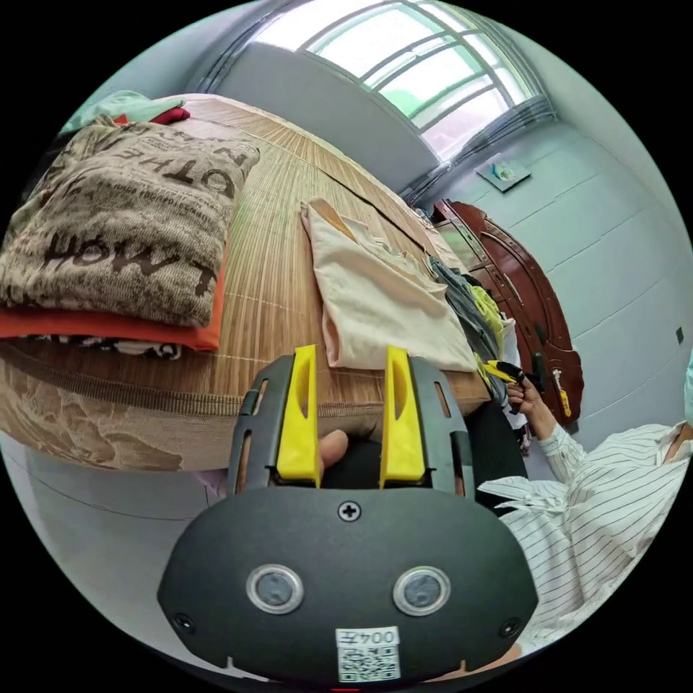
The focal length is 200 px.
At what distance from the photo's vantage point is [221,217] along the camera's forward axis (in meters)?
0.13

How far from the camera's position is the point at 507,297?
128.1cm

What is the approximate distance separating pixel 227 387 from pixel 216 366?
0.069ft

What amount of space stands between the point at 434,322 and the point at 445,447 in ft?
1.74

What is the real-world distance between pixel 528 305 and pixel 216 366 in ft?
6.26

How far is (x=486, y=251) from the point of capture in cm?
143.6

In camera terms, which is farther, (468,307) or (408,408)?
(468,307)

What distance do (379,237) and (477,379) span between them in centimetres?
59.5

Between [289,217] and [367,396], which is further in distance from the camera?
[289,217]

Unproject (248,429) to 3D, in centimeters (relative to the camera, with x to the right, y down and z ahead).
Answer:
(-4.0, 3.1, 7.2)

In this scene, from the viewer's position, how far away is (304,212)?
34.4cm

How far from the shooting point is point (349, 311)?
280 mm

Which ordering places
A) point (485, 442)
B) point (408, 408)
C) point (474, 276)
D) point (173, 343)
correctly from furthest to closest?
point (474, 276) > point (485, 442) > point (173, 343) > point (408, 408)

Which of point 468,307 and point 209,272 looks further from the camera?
point 468,307

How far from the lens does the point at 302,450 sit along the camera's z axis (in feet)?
0.22

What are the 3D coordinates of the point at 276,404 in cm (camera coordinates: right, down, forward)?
(-3.0, 2.2, 8.2)

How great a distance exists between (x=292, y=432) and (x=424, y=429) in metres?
0.05

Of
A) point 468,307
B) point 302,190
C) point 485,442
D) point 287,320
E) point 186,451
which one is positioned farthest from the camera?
point 468,307

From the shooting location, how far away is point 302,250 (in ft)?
0.99

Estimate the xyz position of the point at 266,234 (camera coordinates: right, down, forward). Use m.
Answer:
(-0.124, -0.177, 0.264)

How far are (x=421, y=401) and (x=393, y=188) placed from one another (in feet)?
9.40

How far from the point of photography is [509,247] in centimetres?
136.5

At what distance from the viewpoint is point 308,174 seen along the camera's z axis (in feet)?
1.62
